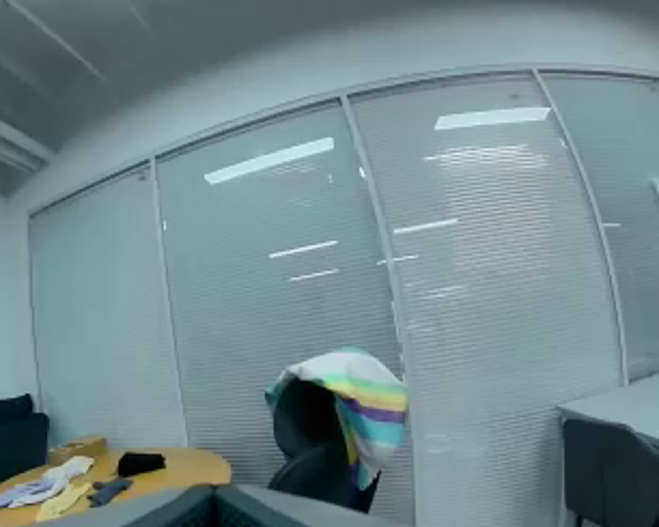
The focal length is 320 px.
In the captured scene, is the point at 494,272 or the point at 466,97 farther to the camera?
the point at 466,97

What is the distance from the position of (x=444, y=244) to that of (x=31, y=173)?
8.709 ft

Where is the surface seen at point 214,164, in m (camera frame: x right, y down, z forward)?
(-0.569, -0.532, 1.616)

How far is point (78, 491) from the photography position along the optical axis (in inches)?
27.74

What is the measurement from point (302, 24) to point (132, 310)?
190.6cm

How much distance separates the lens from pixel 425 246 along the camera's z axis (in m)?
1.48

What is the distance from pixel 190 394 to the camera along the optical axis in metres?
1.36

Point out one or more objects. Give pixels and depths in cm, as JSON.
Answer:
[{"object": "garment", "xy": [352, 405], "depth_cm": 51.0}]

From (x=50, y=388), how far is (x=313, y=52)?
8.242 feet

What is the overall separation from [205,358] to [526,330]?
1.44 metres

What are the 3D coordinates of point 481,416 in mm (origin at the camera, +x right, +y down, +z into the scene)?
(677, 611, 1316)

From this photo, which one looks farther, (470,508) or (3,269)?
(3,269)

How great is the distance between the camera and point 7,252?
152.2 centimetres

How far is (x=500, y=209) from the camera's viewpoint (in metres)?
1.50

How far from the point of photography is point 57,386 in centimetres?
138.2

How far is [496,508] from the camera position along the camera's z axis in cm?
122.2

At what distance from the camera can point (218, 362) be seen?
1.40 metres
